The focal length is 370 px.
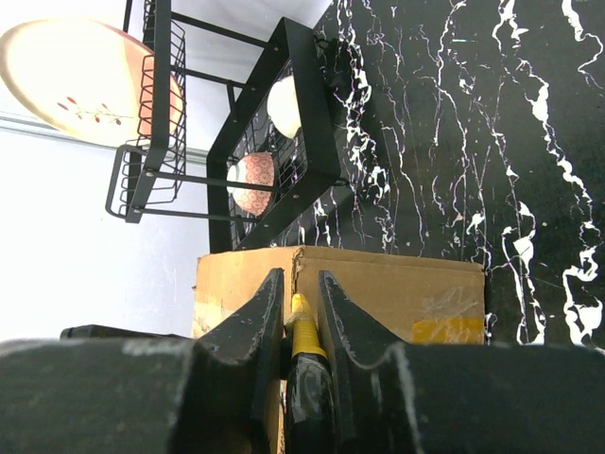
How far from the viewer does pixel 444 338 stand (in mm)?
277

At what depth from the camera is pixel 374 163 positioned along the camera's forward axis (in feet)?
1.468

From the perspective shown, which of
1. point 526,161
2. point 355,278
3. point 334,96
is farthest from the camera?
point 334,96

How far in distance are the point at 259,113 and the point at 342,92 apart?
0.886ft

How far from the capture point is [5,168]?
0.761 metres

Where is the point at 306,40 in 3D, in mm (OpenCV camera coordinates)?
(1, -289, 557)

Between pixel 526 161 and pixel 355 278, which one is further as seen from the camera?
pixel 526 161

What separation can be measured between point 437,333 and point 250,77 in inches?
21.67

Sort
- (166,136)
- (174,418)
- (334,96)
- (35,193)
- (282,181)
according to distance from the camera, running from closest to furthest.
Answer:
(174,418) < (166,136) < (334,96) < (282,181) < (35,193)

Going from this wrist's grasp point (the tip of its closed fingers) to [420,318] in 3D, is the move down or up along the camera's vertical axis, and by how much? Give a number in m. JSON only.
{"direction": "down", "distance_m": 0.043}

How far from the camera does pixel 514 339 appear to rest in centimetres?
28.0

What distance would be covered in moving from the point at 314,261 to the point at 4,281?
764 mm

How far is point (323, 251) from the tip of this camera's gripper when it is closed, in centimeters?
7.9

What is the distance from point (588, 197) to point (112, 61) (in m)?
0.491

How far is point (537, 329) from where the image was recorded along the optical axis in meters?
0.267

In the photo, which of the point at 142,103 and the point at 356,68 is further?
the point at 356,68

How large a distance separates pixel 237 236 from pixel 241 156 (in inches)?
7.38

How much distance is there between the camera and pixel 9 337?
2.246 ft

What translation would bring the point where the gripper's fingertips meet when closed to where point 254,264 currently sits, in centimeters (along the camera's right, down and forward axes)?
(-3.8, 0.7, 13.9)

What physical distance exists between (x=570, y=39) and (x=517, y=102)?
0.167ft

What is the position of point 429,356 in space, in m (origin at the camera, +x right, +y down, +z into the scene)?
(0.011, 0.011, 0.034)

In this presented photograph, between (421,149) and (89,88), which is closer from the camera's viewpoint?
(421,149)

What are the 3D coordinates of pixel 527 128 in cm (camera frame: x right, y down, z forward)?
(17.3, -8.0, 28.6)

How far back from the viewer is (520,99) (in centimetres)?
29.4

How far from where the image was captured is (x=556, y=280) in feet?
0.849

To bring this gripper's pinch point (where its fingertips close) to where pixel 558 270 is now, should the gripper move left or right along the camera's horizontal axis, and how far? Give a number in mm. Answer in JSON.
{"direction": "right", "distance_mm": 179}

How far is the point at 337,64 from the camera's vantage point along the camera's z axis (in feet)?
1.784
